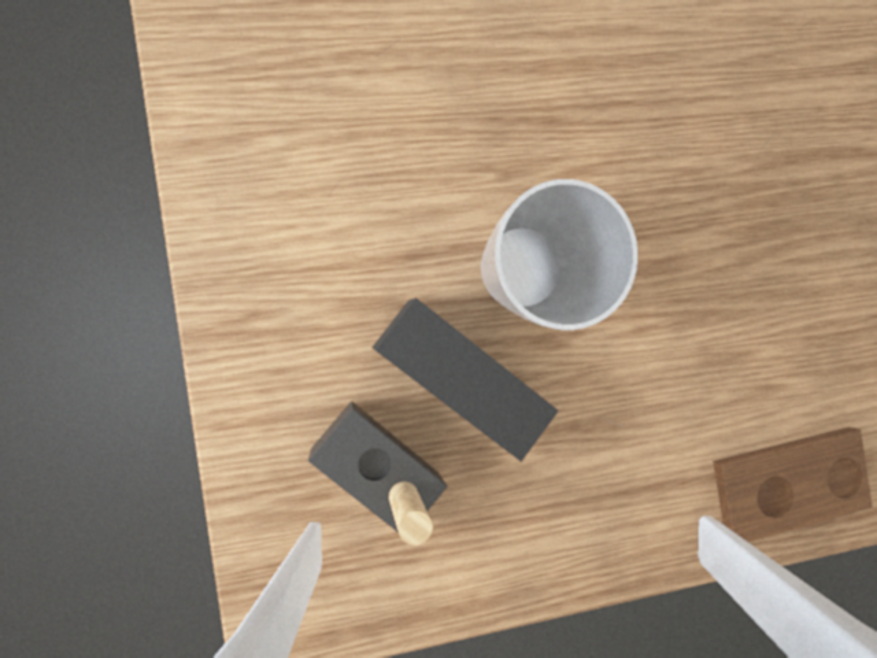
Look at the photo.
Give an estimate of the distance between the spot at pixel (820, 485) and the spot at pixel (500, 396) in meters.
0.274 m
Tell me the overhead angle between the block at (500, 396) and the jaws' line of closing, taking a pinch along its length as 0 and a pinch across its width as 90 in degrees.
38°
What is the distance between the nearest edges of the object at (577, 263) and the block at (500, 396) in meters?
0.030 m
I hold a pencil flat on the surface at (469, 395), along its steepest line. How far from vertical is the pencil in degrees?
90°
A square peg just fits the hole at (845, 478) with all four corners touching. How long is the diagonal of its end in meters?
0.031 m
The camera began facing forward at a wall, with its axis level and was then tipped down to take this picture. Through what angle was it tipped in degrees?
80°
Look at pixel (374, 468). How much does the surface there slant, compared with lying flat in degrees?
1°
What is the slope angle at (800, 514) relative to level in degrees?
0°
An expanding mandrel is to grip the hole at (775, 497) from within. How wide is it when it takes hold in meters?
0.031 m
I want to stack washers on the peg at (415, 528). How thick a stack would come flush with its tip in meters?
0.057 m
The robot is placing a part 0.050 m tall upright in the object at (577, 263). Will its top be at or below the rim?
yep
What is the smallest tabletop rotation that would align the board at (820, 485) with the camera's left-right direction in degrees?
11°
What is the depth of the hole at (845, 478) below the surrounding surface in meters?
0.005 m
